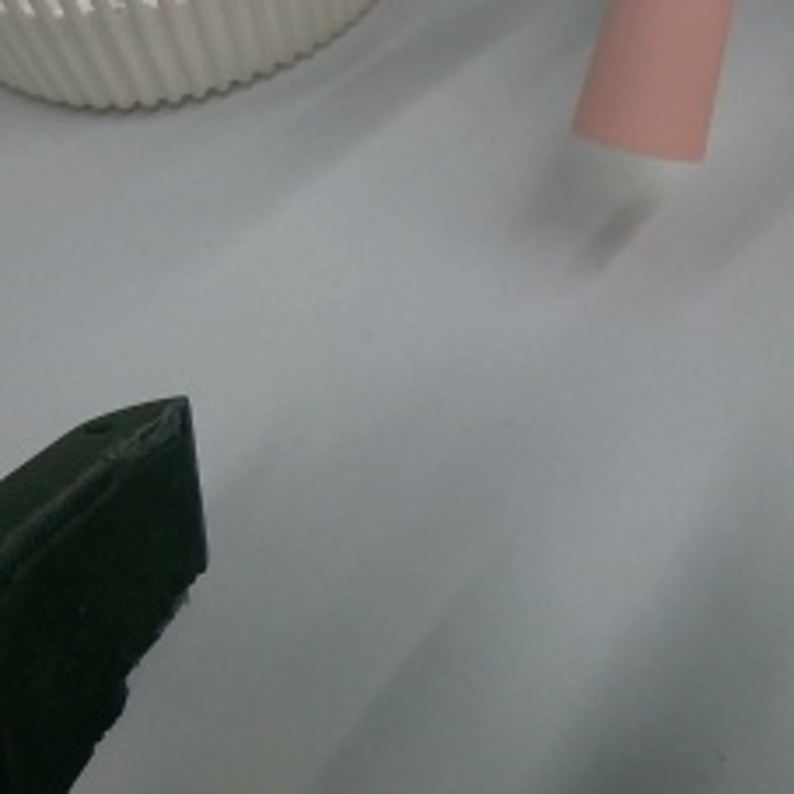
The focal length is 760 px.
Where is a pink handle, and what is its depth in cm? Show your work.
Pixel: (645, 110)
Endpoints: (603, 36), (723, 61)
Apparent size = sqrt((723 - 603)**2 + (61 - 36)**2) = 123 px
Physical size ~ 2.6 cm
Depth = focal length * physical size / apparent size = 760 * 2.6 / 123 = 16.1 cm
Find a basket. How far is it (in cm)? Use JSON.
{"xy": [103, 33], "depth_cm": 20.0}
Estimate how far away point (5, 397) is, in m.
0.166
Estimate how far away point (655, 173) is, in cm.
21.2
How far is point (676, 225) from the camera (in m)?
0.200
